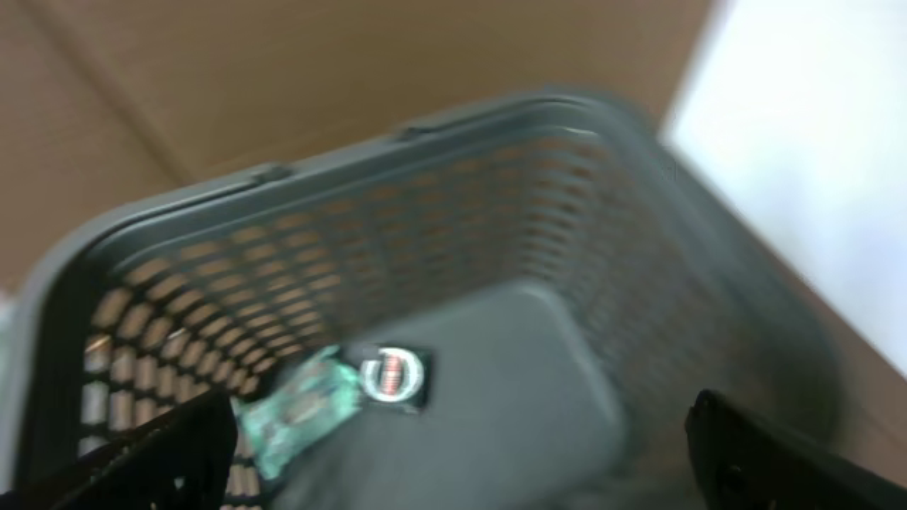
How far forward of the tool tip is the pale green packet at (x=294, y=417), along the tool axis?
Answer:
259 mm.
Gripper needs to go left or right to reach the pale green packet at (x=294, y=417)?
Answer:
Left.
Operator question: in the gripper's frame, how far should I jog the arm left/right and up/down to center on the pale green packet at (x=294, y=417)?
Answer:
Left: 158 mm, down: 265 mm.
